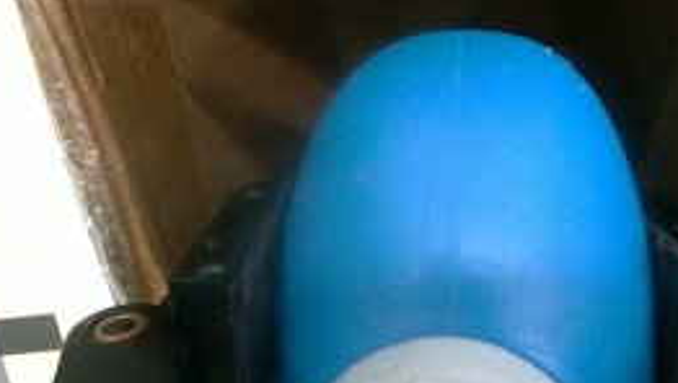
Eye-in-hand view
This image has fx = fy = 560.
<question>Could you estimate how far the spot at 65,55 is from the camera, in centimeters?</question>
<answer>7.6</answer>
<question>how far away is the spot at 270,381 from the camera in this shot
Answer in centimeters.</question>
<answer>8.3</answer>
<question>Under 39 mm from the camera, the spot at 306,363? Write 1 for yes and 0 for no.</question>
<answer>0</answer>
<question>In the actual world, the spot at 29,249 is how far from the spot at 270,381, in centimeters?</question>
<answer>27.5</answer>
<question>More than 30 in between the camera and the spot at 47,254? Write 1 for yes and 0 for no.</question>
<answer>0</answer>
